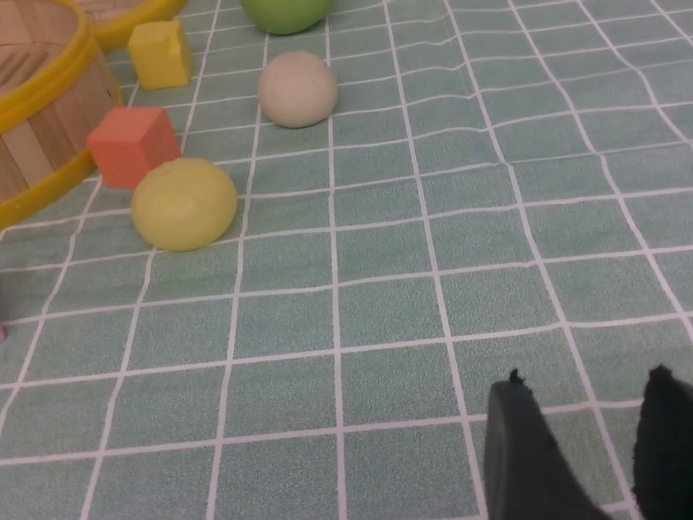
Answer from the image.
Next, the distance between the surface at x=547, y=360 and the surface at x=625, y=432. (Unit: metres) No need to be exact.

0.04 metres

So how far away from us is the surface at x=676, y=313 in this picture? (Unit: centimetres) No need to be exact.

26 centimetres

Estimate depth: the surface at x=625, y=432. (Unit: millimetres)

234 millimetres

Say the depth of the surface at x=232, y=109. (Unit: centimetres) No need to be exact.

46 centimetres

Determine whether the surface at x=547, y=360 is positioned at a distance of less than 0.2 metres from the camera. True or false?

false

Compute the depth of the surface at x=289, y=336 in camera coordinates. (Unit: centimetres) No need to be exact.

30 centimetres

